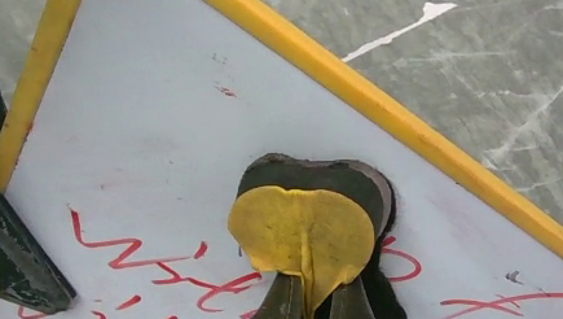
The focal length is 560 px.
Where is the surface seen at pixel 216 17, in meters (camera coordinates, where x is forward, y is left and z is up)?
(0.121, 0.013, 0.029)

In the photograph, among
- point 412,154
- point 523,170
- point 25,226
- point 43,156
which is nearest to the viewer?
point 412,154

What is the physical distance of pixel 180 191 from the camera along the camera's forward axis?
0.15 metres

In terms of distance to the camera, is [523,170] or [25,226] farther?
[523,170]

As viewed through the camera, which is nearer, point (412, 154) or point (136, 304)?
point (412, 154)

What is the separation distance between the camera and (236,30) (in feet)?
0.40

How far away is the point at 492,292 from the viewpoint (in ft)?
0.50

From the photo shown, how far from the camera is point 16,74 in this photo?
1.052 feet

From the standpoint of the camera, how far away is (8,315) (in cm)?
21.0

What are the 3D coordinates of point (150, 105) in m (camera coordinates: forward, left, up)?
(0.138, 0.030, 0.012)

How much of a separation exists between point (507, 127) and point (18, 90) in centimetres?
27.4

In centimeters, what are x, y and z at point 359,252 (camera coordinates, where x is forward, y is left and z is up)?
(12.5, -1.8, -2.1)

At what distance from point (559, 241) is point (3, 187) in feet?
0.50

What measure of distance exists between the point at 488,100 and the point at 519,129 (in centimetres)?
2.6

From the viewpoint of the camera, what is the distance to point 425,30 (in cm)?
33.6

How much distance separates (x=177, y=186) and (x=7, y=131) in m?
0.04

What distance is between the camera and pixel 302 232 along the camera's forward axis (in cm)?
12.8

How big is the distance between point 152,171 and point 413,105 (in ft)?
0.70

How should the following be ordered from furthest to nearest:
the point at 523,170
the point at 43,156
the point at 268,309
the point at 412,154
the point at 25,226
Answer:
the point at 523,170 > the point at 25,226 > the point at 43,156 > the point at 412,154 > the point at 268,309

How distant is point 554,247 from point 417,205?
4.0 cm

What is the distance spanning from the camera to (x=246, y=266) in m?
0.17

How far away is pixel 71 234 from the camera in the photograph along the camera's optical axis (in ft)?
0.57

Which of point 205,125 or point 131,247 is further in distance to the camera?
point 131,247
